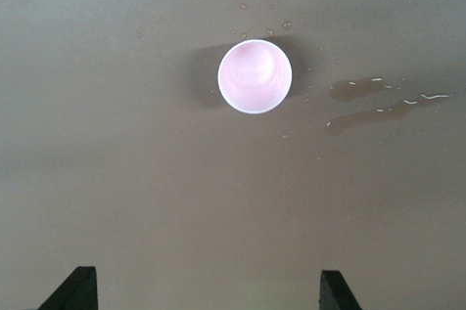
the pink cup real width: 85 millimetres
the pink cup depth from viewpoint: 453 millimetres
